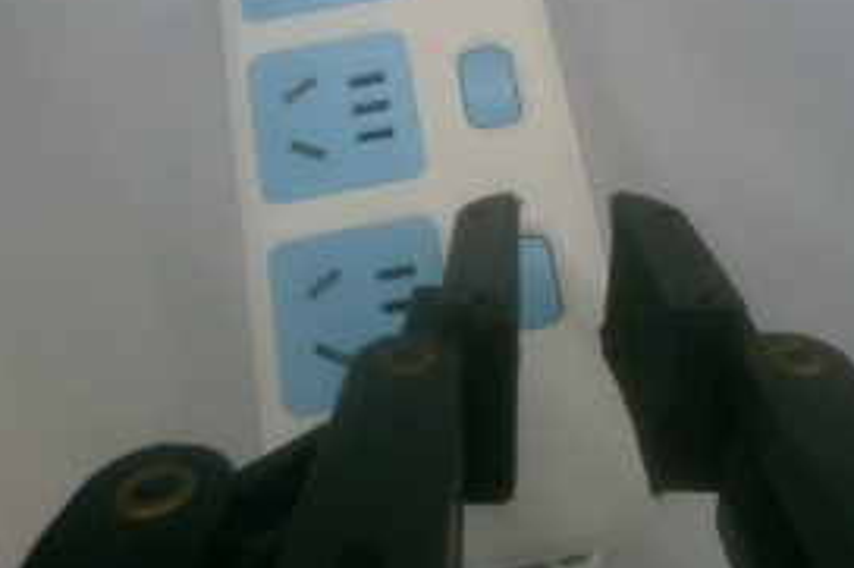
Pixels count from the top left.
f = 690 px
Prompt: Give me the depth of the switch at (491,89). Roughly is fine. Say it as you would aloud.
Response: one hundred forty-four millimetres

Prompt: Grasp planning: width of the switch at (491,89)? Roughly is fine. Say it as you would aloud.
Response: twelve millimetres

